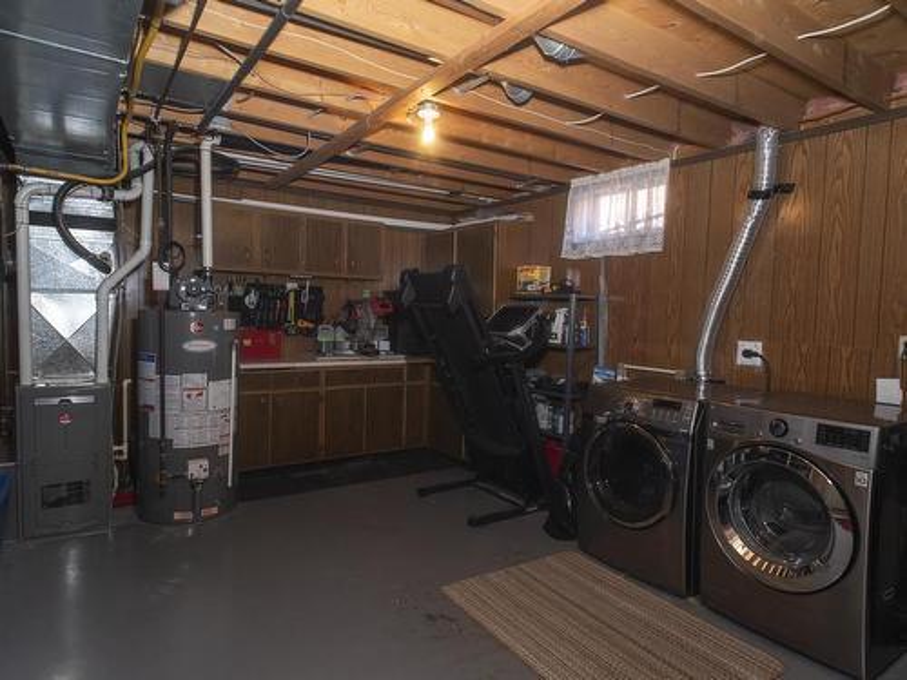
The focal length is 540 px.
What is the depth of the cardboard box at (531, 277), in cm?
419.5
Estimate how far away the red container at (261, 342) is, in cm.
436.3
